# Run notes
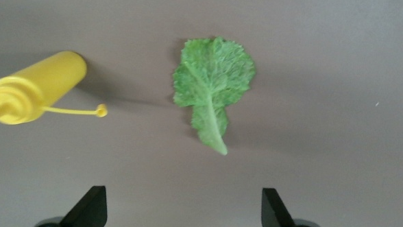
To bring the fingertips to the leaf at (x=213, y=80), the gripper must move 2.5 cm to the right, 5.8 cm up and 22.4 cm forward.
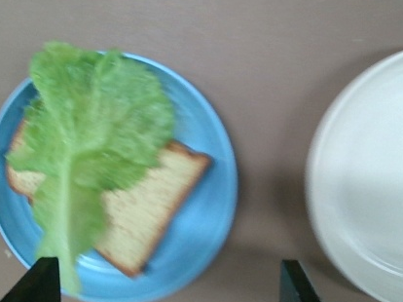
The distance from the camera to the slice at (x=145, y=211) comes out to 29.1 cm.
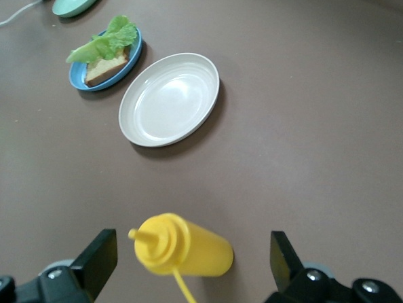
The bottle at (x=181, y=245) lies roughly 4.9 cm from the fingertips.
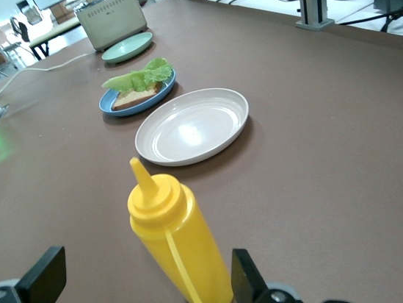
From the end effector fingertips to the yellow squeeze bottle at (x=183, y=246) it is 3.0 cm.
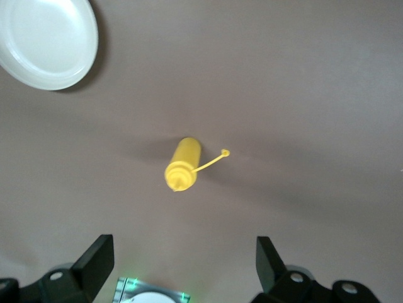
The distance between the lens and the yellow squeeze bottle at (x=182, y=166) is 36.9 cm.
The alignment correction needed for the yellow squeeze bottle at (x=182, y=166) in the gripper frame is 1.9 cm to the left and 1.6 cm up.
